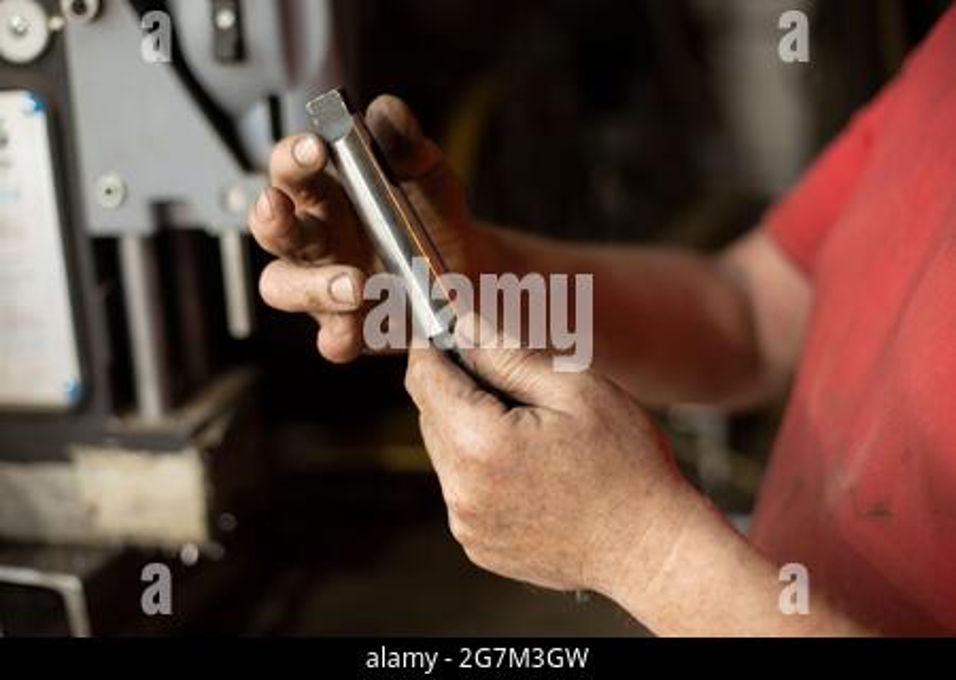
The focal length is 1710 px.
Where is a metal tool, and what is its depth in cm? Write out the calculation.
Position in the image: (387, 217)
Edges: (323, 94), (459, 358)
Apparent size = √((459 − 323)² + (358 − 94)²) = 297 px
True size ≈ 11.5 cm
Depth = focal length × true size / apparent size = 1710 × 11.5 / 297 = 66.2 cm
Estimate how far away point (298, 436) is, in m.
0.964
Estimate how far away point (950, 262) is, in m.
0.701
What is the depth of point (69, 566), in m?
0.774
